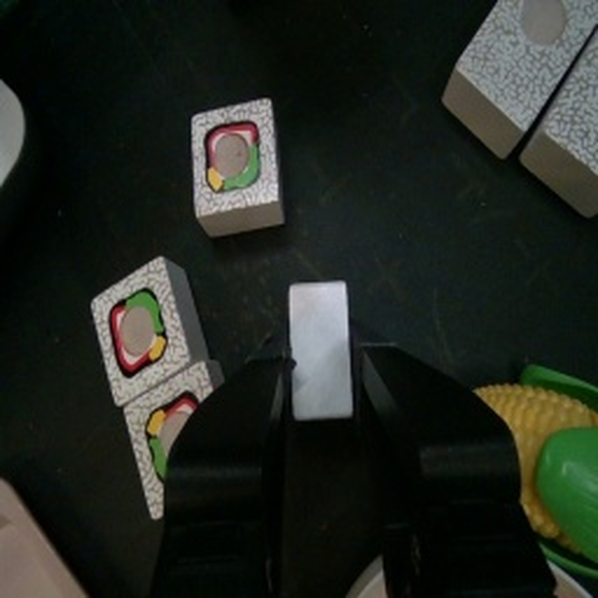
<question>Determine the distance from the spot at pixel x=395, y=185 to the spot at pixel x=444, y=456. [centimetres] Answer in JSON.</question>
<answer>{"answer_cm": 12.1}</answer>
<question>Of the spot at pixel x=508, y=267 and the spot at pixel x=444, y=456, which one is farther from the camera? Answer in JSON.</question>
<answer>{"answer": "spot at pixel x=508, y=267"}</answer>
<question>Say the depth of the spot at pixel x=220, y=300. [centimetres] Answer in JSON.</question>
<answer>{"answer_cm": 17.5}</answer>
<question>which of the spot at pixel x=395, y=185 and the spot at pixel x=183, y=470 does the camera see from farther away
Answer in JSON.</question>
<answer>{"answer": "spot at pixel x=395, y=185"}</answer>
<question>Quick check: how far is the spot at pixel x=297, y=145 from the spot at pixel x=40, y=316 (centimetres)? Answer in JSON.</question>
<answer>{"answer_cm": 14.5}</answer>
<question>In this picture, how far from the camera is the spot at pixel x=40, y=316 (centimetres)? Answer in JSON.</question>
<answer>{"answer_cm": 18.4}</answer>
<question>Find the real distance, not the image one, between the spot at pixel x=183, y=470 and the spot at pixel x=508, y=267. [centimetres] Answer in JSON.</question>
<answer>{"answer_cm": 15.1}</answer>
